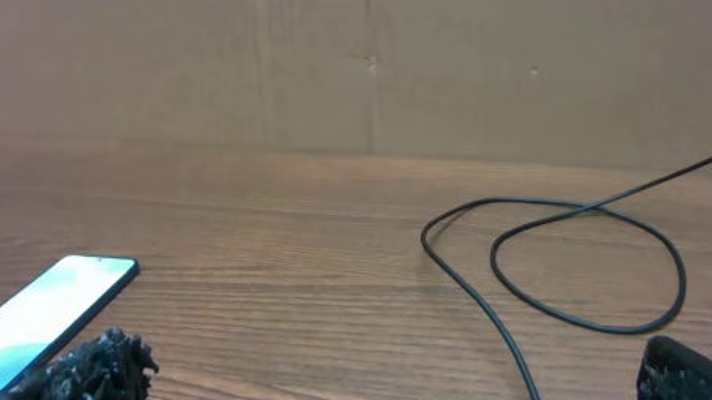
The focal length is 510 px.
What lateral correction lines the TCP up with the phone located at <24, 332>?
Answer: 26.9 cm to the left
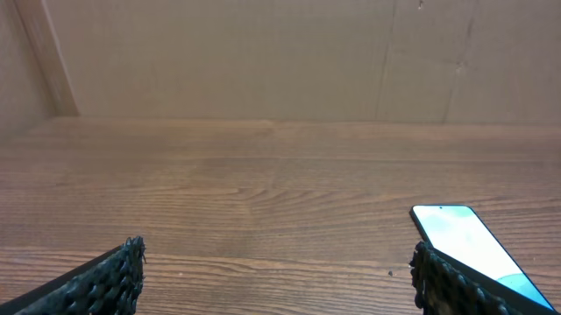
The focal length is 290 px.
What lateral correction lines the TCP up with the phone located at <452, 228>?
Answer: 19.5 cm to the right
